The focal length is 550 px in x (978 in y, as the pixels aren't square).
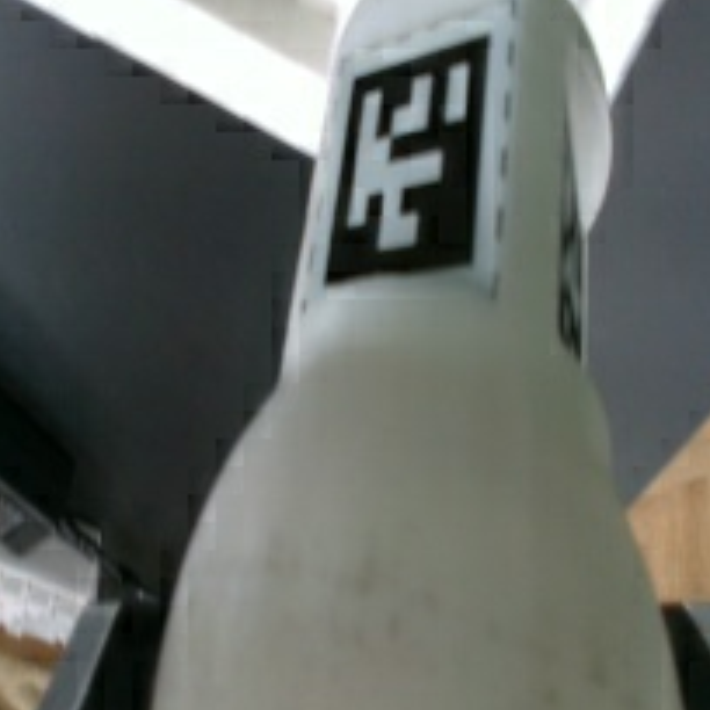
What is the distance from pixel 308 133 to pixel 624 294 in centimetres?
16.4

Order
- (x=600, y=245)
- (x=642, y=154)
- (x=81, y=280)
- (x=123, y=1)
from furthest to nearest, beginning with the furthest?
(x=81, y=280), (x=600, y=245), (x=642, y=154), (x=123, y=1)

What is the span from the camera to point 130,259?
0.945 feet

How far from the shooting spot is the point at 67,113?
248 millimetres

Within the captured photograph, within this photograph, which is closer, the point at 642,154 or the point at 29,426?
the point at 642,154

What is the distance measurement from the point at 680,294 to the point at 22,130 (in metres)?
0.31

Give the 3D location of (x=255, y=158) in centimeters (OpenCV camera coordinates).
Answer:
(-4.5, -5.0, 24.9)

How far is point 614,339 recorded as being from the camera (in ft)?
0.92

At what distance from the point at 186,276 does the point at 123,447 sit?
4.73 inches

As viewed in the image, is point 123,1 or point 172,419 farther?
point 172,419

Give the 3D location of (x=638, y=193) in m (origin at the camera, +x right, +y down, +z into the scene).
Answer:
(0.123, -0.040, 0.238)

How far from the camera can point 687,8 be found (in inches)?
7.87

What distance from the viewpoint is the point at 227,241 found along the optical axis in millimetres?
275

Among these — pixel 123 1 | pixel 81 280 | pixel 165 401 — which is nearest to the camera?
pixel 123 1

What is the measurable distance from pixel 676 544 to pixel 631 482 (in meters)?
1.53

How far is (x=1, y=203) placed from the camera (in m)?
0.28

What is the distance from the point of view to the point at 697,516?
5.082 feet

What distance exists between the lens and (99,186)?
26.7 cm

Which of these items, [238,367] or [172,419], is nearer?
[238,367]

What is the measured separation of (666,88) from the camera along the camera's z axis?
21.5 cm

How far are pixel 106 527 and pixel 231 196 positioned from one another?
0.792ft

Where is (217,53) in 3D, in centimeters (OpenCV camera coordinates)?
(-4.8, -5.9, 19.2)

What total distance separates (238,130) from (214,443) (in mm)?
152
